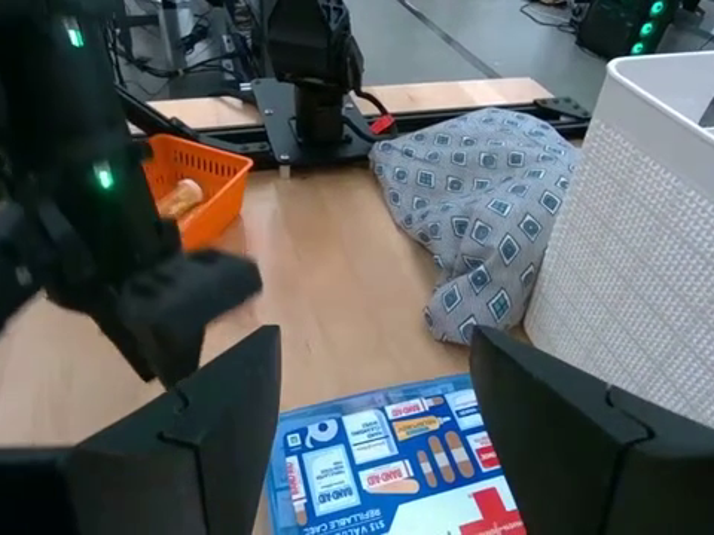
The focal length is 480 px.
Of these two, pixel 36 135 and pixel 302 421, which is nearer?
pixel 36 135

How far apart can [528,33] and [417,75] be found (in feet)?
3.872

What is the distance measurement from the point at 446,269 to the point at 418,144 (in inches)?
7.19

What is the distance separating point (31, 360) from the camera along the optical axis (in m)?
0.352

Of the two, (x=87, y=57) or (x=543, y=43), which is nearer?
(x=87, y=57)

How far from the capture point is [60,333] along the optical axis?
0.370 m

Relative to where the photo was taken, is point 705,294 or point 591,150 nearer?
point 705,294

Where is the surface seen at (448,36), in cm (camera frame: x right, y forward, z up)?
(59.1, 313.8, 150.2)

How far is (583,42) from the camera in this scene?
10.530 ft

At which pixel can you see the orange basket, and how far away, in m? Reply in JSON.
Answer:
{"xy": [183, 185], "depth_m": 0.483}

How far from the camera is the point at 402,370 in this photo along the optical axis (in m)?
0.374

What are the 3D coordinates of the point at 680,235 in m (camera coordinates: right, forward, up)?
(0.164, 0.250, 0.016)

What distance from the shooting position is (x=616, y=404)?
0.230 feet

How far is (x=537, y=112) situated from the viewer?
0.673 metres

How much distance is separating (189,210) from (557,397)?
1.490ft

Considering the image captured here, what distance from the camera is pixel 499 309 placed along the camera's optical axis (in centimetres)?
36.9

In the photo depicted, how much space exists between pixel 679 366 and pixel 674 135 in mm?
122

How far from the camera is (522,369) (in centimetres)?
8.5
